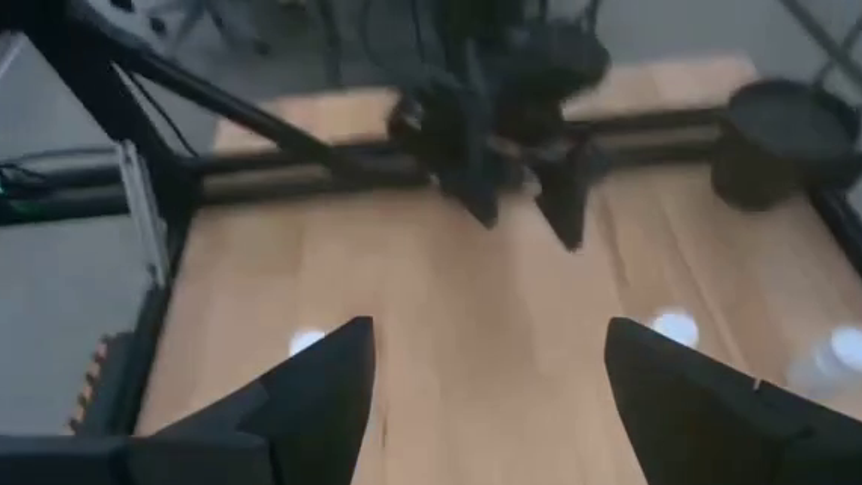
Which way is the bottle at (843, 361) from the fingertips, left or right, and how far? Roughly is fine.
30 cm to the right
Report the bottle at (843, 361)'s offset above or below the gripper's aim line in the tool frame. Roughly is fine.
15 cm down
